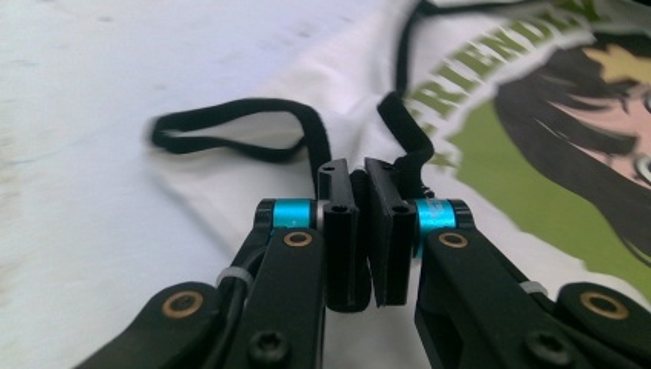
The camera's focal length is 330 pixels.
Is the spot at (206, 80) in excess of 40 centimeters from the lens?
No
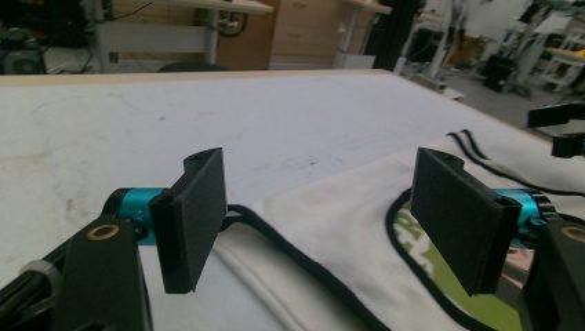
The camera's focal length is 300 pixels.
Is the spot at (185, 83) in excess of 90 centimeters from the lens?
No
